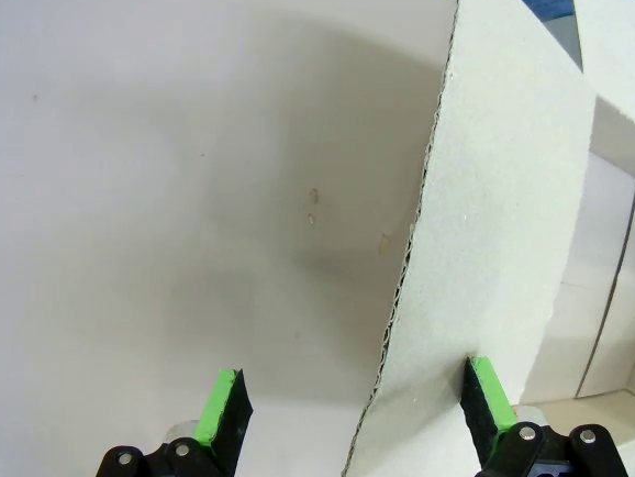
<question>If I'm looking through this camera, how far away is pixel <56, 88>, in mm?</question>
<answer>187 millimetres</answer>
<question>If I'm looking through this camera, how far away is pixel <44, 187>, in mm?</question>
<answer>192 millimetres</answer>
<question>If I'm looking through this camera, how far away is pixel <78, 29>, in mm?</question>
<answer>186 millimetres</answer>
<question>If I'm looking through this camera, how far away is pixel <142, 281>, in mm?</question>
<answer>220 millimetres</answer>
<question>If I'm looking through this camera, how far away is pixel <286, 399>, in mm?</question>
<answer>239 millimetres</answer>
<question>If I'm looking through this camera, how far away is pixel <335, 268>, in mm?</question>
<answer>232 millimetres</answer>
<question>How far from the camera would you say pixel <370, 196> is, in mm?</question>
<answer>230 millimetres</answer>
